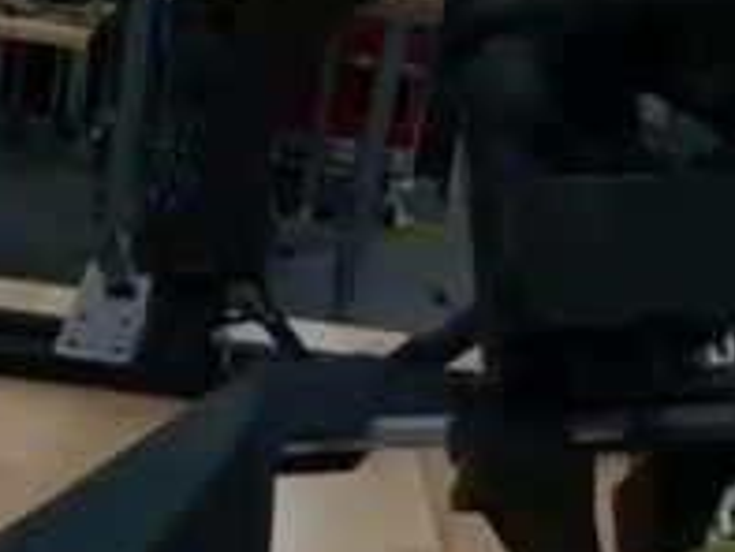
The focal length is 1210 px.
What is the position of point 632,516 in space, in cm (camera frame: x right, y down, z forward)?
(6.5, 5.9, 29.3)

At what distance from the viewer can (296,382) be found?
293mm

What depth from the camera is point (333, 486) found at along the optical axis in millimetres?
731

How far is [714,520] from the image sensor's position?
0.939 ft

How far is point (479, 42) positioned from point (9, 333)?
565 mm

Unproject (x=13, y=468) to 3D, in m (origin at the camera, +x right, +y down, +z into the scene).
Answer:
(-0.195, 0.106, 0.687)

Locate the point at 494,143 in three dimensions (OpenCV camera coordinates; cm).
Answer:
(3.3, -3.4, 31.0)

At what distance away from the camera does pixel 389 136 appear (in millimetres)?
3260

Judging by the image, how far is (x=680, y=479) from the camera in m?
0.284

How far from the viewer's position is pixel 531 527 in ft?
0.932

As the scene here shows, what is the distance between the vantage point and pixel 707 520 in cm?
28.4

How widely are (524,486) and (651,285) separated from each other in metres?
0.055

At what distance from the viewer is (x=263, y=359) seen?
833mm

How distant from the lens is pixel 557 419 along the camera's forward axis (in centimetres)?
28.2
